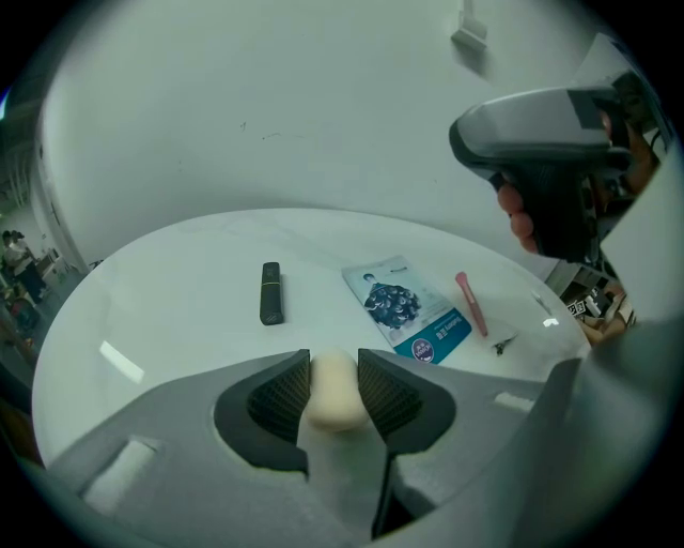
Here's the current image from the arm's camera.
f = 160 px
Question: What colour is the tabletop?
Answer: The tabletop is white.

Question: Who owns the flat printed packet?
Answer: The photo can't show that.

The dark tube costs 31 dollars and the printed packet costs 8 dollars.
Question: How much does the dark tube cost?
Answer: The dark tube costs 31 dollars.

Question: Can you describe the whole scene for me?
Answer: A gripper holds a soft-looking beige object over a rounded table against a plain wall. A dark tube, a flat printed packet, a slim pink item and a small dark item lie on the table. On the right, a hand holds a grey and black device, and people can be seen in the background on the left.

Question: Depth ordering question: the face-mask packet near column 406, row 309 in front of the black lipstick tube near column 271, row 293 relative to the camera? Yes or no?
Answer: no

